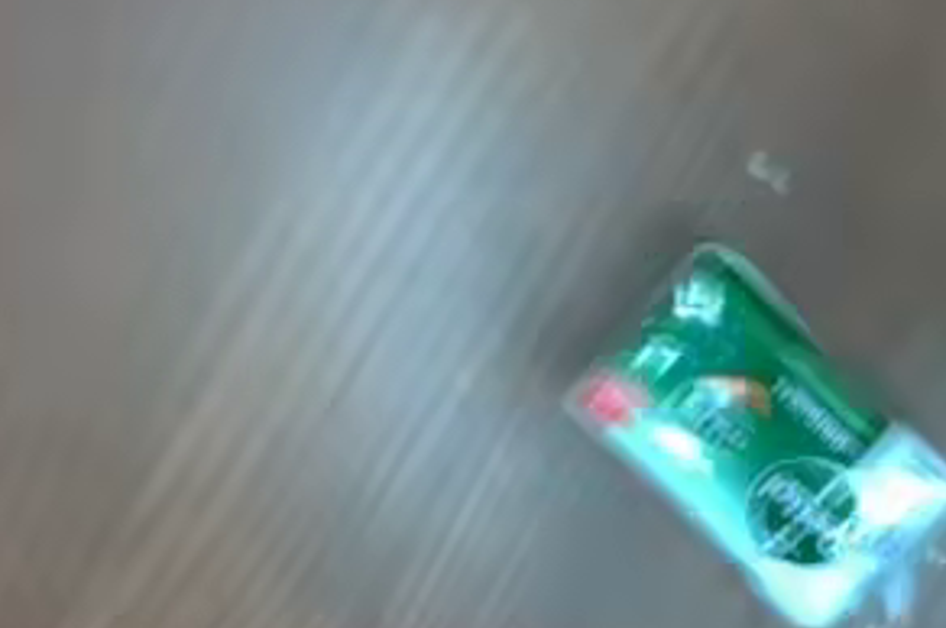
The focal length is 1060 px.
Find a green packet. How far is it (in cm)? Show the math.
Pixel: (808, 480)
Edge pixels: (704, 527), (844, 383)
Span in the image = sqrt((844 - 704)^2 + (527 - 383)^2) = 201 px
True span ≈ 5.0 cm
Depth = focal length * true span / span in the image = 1060 * 5.0 / 201 = 26.4 cm
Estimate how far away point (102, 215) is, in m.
0.297
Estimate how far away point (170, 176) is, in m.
0.294
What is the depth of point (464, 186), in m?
0.287
